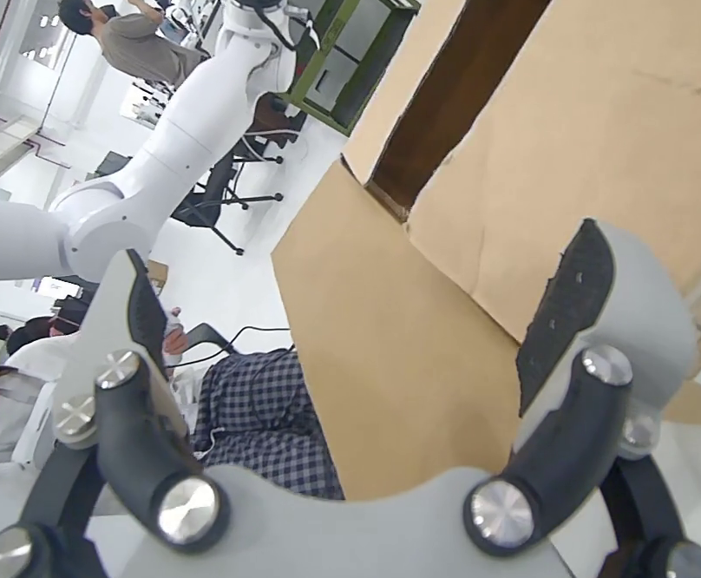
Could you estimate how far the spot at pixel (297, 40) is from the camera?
About 50.3 cm.
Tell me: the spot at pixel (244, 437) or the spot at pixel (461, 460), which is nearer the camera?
The spot at pixel (461, 460).
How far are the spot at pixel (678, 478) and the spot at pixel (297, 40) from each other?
About 57.7 cm.
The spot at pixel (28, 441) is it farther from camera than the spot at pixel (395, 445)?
Yes.
